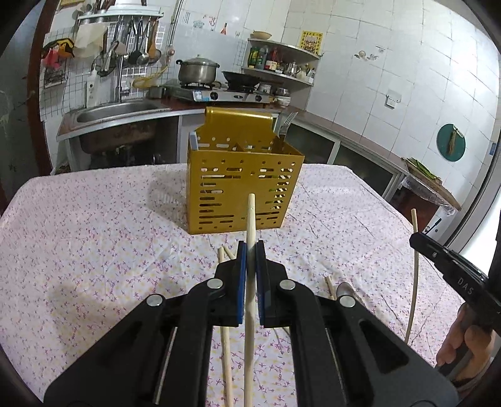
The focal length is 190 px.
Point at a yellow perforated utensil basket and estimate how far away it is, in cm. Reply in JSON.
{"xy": [237, 157], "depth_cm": 22.1}
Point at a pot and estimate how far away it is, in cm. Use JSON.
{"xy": [197, 69], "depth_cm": 93.4}
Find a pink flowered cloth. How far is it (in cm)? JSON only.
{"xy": [89, 243], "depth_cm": 19.9}
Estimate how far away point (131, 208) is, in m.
0.28
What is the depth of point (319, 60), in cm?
152.4
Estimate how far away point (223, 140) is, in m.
0.28
